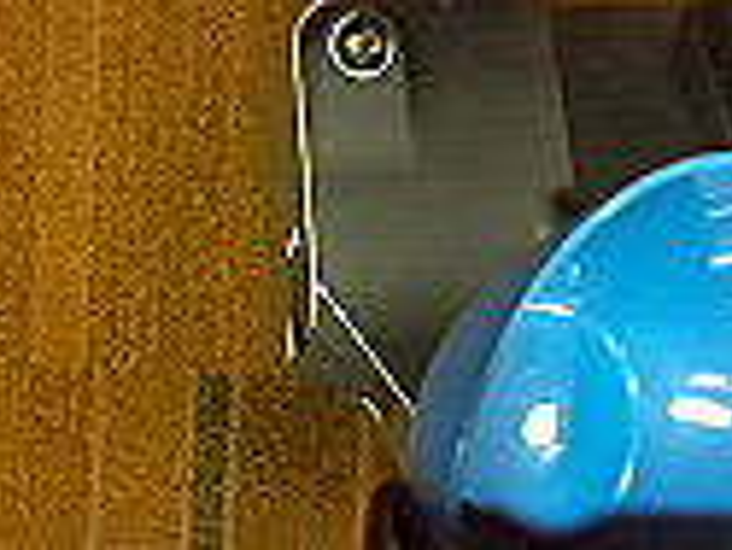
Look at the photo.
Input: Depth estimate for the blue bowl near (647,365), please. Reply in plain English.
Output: 0.189 m, roughly.
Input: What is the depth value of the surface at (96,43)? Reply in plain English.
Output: The surface at (96,43) sits about 0.662 m away.
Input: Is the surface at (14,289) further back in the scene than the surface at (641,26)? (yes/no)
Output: Yes
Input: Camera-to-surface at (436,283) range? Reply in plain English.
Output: Roughly 0.426 m from the viewpoint.
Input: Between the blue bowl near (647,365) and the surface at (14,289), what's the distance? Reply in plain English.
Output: Roughly 0.716 m.
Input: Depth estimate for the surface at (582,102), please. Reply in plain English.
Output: About 0.512 m.
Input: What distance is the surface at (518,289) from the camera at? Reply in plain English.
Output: 0.131 m from the camera.
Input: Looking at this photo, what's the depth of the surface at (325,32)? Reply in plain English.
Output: The depth is 0.425 m.
